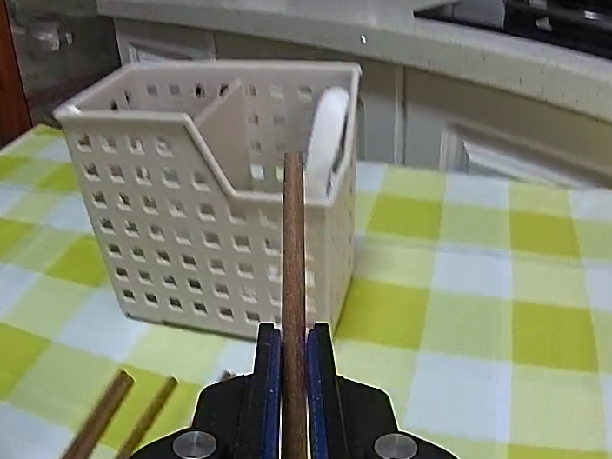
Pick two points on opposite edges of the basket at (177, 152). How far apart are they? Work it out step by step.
Real span ≈ 16.2 cm
Edge pixels: (202, 329), (208, 62)
Span in the image = √((208 − 202)² + (329 − 62)²) = 267 px
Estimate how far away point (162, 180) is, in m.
0.268
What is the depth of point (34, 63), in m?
1.170
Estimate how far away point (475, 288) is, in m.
0.347
